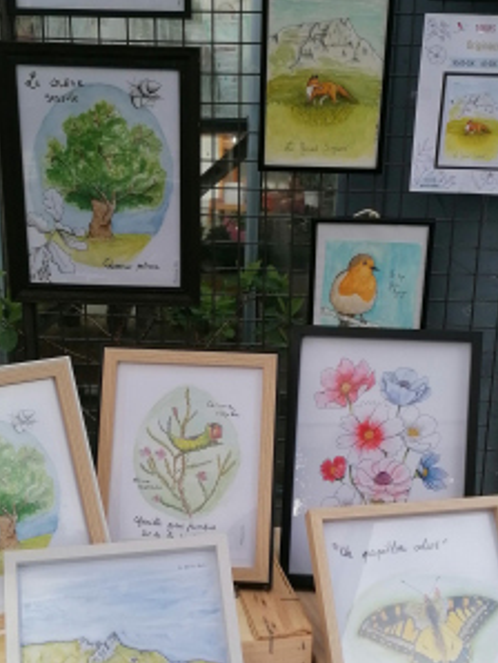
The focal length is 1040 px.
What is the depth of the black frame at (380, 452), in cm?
126.7
